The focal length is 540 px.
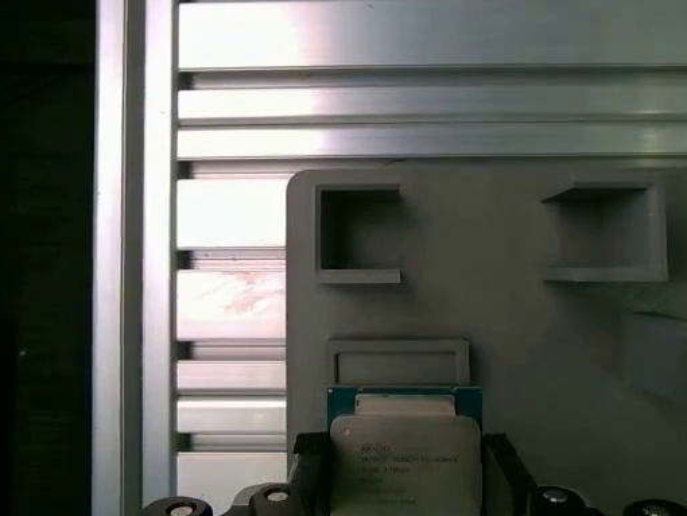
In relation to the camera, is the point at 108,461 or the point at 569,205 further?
the point at 108,461

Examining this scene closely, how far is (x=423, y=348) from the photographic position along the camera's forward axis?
215 millimetres

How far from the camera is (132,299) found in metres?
0.242

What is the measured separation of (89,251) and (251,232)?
98.0cm

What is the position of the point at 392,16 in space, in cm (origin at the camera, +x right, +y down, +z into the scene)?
(2.2, -10.8, 23.4)

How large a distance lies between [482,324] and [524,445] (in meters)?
0.053

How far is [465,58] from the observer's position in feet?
0.759

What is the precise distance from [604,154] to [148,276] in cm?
20.7

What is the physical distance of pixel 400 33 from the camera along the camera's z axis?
0.234 metres

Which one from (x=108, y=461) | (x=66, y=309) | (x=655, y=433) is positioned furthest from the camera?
(x=66, y=309)

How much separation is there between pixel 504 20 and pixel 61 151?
1.092 metres

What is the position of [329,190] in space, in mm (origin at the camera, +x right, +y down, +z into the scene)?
(-5, -24, 193)

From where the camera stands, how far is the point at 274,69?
0.238m

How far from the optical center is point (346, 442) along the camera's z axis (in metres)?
0.151

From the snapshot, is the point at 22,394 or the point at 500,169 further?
the point at 22,394

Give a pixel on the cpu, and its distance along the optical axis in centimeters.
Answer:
[404,481], 14.9 centimeters

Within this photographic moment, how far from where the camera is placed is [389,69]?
234 mm

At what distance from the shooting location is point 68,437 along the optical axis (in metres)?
1.094
